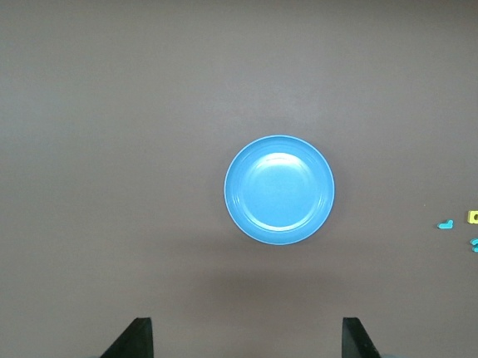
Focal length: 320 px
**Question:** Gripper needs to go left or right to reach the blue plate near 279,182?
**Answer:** right

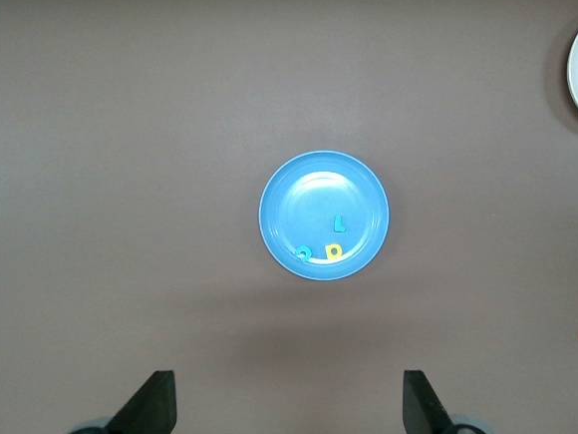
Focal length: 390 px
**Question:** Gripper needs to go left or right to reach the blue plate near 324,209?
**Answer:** right

